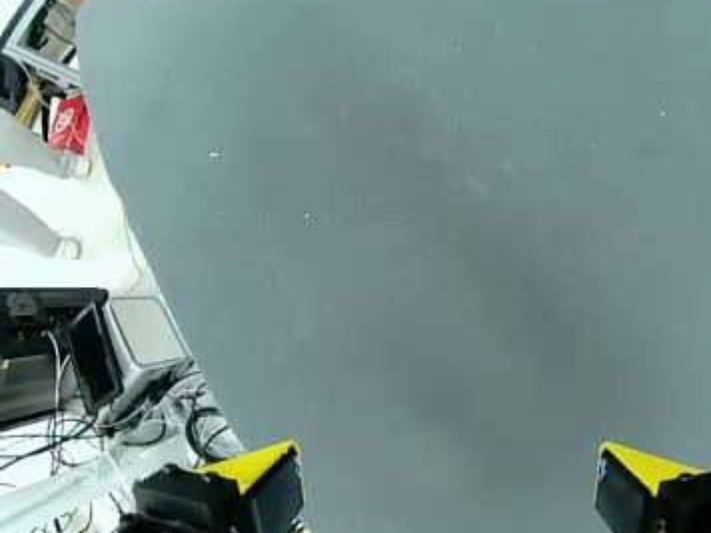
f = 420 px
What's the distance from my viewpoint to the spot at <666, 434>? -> 0.224 meters.
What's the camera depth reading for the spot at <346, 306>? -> 0.306 meters.
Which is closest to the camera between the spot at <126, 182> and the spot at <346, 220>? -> The spot at <346, 220>.
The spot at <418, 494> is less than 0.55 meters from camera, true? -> Yes.
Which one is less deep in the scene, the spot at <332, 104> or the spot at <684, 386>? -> The spot at <684, 386>.
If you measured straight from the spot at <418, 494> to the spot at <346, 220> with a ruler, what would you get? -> 0.212 meters.
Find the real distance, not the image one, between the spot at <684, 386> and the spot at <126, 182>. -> 0.539 meters.
